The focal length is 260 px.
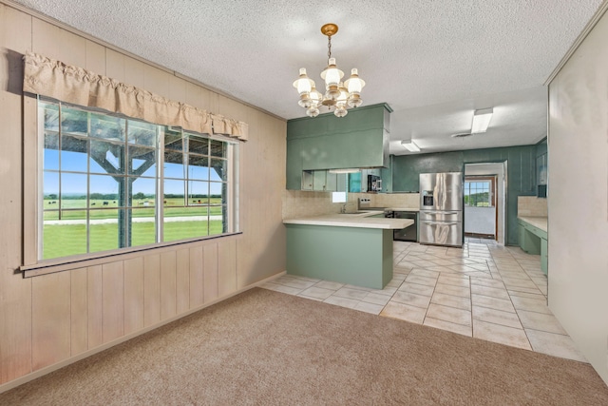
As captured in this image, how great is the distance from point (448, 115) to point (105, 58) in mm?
4412

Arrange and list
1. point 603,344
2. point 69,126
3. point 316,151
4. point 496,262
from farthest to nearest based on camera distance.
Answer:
point 496,262
point 316,151
point 69,126
point 603,344

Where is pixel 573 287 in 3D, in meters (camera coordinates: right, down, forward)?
(2.30, 0.72, 2.19)

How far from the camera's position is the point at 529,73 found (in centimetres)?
262

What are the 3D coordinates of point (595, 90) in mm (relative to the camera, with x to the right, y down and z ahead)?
(2115, -814, 1859)

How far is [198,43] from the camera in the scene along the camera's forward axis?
7.03 feet

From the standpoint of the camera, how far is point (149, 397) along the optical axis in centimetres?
161

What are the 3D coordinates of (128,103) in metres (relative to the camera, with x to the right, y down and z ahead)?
(-1.52, -0.86, 2.21)

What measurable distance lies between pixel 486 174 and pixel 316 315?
8178mm

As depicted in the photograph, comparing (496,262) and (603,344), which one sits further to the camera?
(496,262)

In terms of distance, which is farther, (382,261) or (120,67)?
(382,261)

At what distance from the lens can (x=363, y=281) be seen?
11.8ft

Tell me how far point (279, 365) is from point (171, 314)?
4.45 feet

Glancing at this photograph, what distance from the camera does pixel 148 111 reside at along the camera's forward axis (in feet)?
7.73

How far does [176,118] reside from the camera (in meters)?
2.58

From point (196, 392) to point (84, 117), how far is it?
7.50ft

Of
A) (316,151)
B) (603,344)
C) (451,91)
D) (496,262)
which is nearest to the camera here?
(603,344)

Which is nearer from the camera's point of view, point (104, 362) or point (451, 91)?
point (104, 362)

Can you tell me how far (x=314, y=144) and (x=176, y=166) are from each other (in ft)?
6.86

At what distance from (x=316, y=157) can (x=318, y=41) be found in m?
2.02

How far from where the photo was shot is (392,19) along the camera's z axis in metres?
1.82

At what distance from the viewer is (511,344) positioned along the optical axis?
85.6 inches

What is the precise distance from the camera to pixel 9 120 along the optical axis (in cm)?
170
